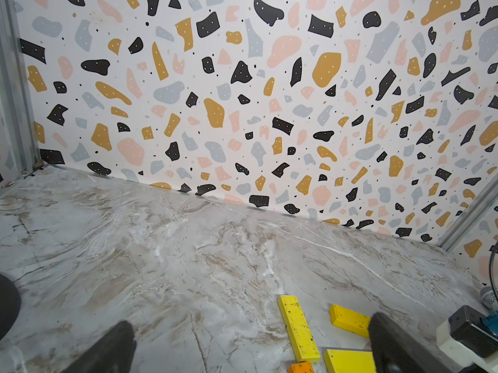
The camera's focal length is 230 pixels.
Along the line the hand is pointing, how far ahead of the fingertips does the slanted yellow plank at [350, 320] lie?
0.178 m
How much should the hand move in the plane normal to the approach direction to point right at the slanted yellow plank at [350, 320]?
Right 0.171 m; down 0.231 m
